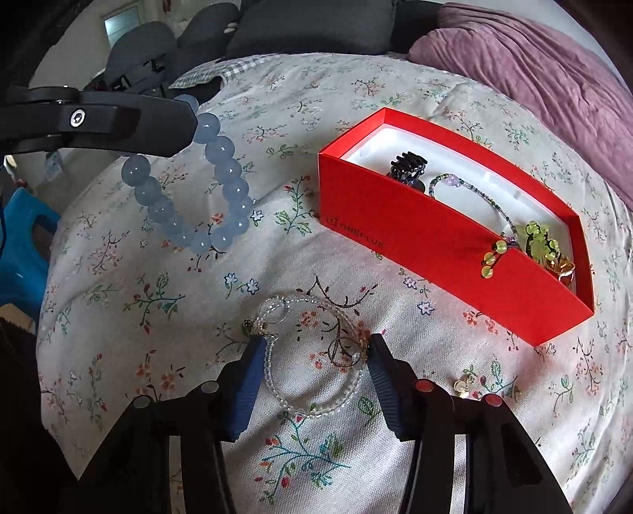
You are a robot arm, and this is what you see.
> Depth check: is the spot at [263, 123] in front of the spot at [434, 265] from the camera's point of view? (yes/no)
No.
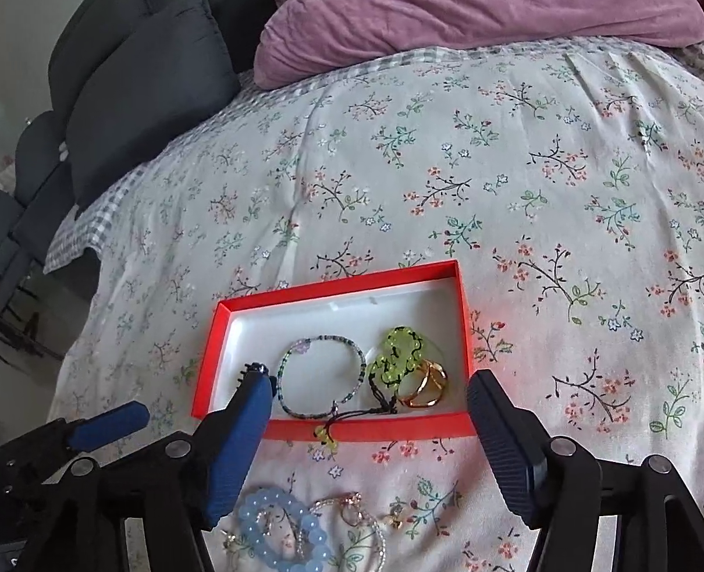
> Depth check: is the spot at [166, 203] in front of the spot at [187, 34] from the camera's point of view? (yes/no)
Yes.
